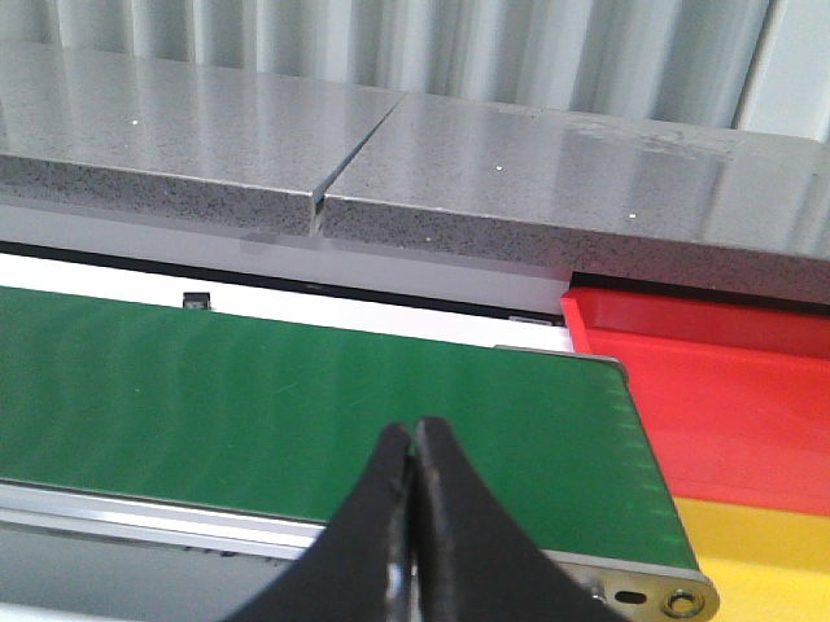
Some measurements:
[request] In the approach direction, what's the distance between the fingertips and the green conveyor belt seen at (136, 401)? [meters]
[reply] 0.168 meters
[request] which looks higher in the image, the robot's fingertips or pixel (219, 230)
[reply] pixel (219, 230)
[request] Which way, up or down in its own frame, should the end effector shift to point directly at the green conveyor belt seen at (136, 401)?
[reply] down
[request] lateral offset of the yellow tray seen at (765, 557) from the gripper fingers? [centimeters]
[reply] 18.1 centimeters right
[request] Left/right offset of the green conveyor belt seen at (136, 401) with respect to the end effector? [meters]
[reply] 0.134 meters left
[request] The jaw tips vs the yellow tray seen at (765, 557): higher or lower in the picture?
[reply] higher
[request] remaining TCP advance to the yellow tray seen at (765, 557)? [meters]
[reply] 0.170 meters
